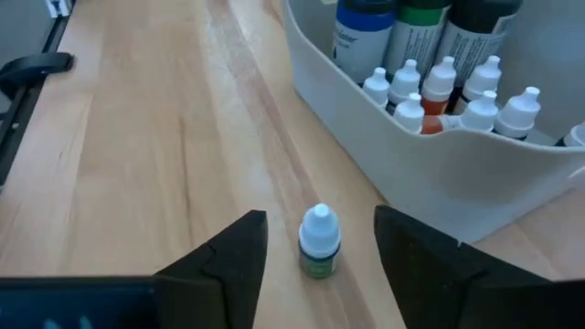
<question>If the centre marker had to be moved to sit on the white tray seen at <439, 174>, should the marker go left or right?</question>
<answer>Right</answer>
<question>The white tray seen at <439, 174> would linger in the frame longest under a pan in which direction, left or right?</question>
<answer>Right</answer>
